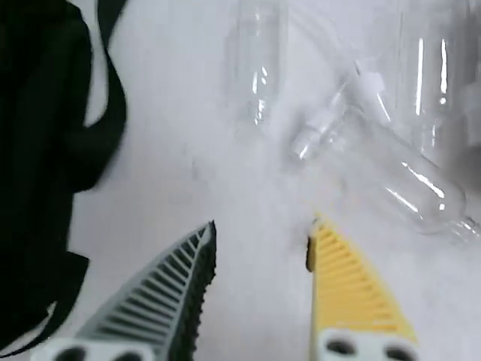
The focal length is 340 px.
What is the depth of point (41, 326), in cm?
32.0
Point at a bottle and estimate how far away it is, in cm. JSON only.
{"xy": [383, 167], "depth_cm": 25.1}
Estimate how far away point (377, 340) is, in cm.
7.5
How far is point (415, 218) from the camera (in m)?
0.24
